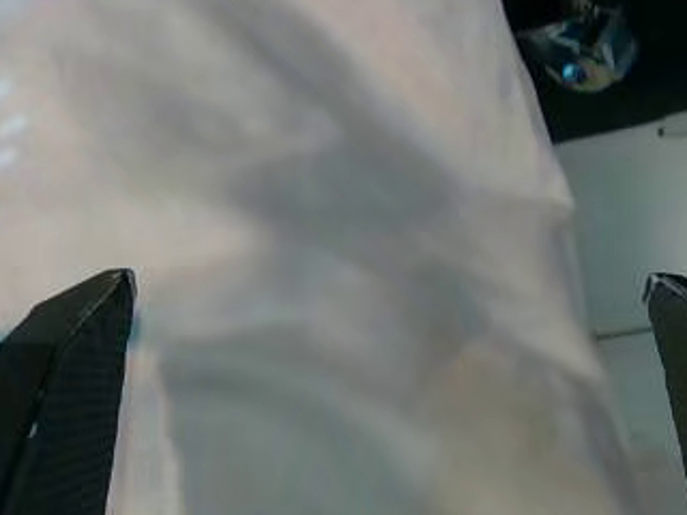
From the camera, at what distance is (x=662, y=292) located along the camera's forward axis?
115 millimetres

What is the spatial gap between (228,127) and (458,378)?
0.08m

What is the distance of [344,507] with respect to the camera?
0.13 meters

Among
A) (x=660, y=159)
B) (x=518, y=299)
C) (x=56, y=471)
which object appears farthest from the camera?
(x=660, y=159)

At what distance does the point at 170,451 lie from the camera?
149 mm

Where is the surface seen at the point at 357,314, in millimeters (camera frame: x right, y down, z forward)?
(3, 11, 182)

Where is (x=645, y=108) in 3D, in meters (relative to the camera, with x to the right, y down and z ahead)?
(0.284, -0.142, 0.821)

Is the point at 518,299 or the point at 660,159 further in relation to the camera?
the point at 660,159

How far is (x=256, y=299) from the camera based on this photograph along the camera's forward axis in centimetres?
16.9

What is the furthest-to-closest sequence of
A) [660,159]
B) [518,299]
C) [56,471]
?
1. [660,159]
2. [518,299]
3. [56,471]

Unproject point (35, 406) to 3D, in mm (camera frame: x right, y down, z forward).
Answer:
(-28, 14, 81)

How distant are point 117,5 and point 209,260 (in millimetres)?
73

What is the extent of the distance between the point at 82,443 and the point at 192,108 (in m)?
0.12

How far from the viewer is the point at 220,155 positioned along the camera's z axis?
19.4 cm

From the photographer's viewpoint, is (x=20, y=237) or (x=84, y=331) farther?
(x=20, y=237)

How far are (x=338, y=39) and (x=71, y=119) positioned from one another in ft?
0.30

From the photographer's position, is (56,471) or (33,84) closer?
(56,471)

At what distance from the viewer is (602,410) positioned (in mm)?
149

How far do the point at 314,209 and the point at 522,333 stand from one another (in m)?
0.07

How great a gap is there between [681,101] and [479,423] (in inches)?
29.67

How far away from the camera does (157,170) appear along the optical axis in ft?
0.59

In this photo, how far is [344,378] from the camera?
0.15 m

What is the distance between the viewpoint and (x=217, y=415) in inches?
5.95
